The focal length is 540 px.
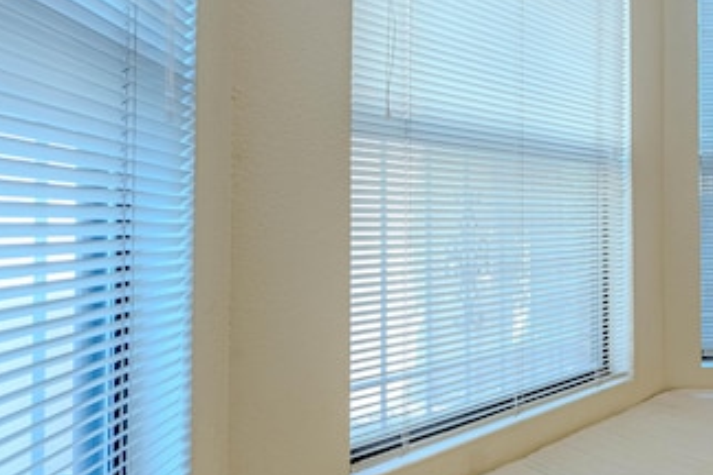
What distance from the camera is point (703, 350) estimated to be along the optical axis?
1745 mm

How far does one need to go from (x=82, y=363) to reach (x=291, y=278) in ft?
1.19

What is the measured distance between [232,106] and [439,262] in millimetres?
530

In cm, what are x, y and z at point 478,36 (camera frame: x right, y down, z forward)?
(31, -49, 130)

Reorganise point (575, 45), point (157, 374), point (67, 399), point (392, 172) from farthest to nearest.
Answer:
point (575, 45)
point (392, 172)
point (157, 374)
point (67, 399)

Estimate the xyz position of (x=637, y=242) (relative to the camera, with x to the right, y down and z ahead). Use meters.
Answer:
(0.95, 0.02, 1.65)

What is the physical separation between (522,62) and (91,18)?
3.34ft

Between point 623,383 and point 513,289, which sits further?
point 623,383

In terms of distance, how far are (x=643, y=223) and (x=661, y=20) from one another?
742mm

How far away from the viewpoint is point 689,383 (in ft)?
5.62

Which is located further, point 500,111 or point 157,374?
point 500,111

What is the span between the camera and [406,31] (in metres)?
1.18

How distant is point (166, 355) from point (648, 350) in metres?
1.54

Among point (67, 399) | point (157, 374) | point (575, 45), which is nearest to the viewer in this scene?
point (67, 399)

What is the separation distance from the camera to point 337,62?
1071mm

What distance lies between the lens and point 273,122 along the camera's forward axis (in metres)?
0.99

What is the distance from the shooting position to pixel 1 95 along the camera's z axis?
588 mm

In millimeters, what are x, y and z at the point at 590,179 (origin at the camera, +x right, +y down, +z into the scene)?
(725, -180, 1544)

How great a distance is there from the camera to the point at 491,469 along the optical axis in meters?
1.24

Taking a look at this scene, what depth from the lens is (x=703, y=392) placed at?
167cm

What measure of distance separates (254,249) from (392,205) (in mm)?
324

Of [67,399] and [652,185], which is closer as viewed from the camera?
[67,399]

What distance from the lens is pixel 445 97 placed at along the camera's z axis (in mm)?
1237
